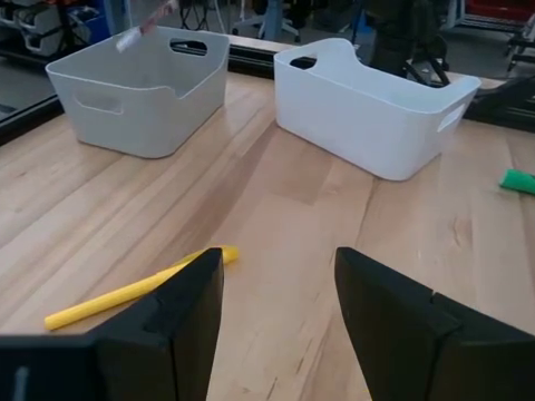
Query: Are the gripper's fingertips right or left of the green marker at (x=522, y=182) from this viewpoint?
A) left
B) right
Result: A) left
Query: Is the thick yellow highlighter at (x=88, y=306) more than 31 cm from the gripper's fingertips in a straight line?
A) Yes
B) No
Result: B) No
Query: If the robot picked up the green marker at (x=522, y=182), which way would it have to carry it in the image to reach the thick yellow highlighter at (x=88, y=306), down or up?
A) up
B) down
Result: B) down
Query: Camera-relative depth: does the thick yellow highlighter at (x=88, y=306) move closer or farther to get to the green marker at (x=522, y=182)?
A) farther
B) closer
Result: A) farther
